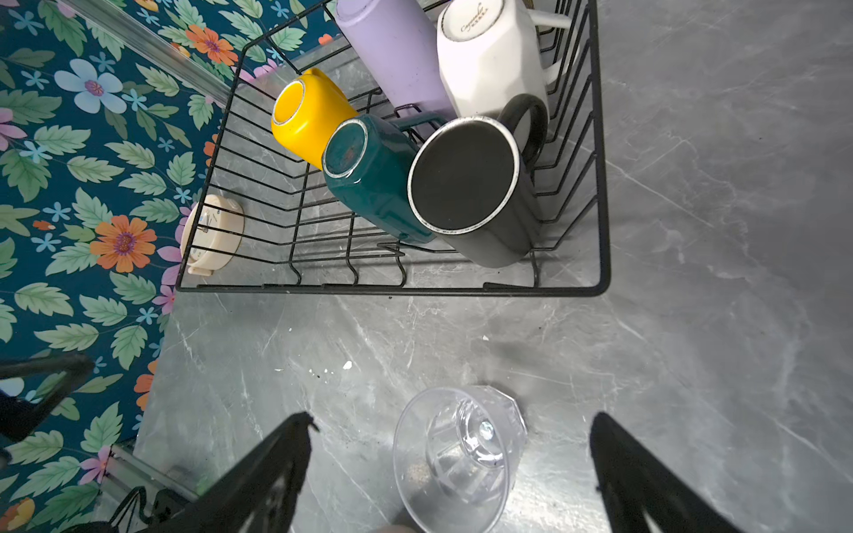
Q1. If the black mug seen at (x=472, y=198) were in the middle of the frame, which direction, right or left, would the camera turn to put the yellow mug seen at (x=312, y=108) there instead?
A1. Left.

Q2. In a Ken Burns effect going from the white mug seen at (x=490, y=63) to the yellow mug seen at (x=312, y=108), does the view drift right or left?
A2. Left.

